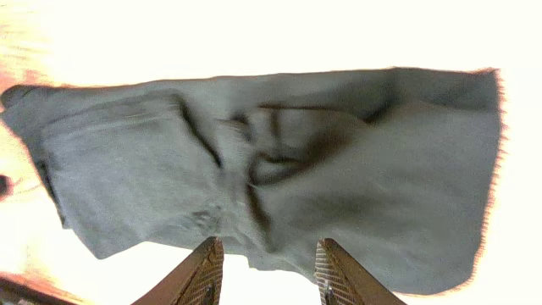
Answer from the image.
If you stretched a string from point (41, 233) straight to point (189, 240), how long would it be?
Roughly 24.4cm
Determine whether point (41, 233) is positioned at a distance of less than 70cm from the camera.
Yes
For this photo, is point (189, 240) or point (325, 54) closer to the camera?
Point (325, 54)
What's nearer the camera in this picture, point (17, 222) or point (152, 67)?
Point (152, 67)
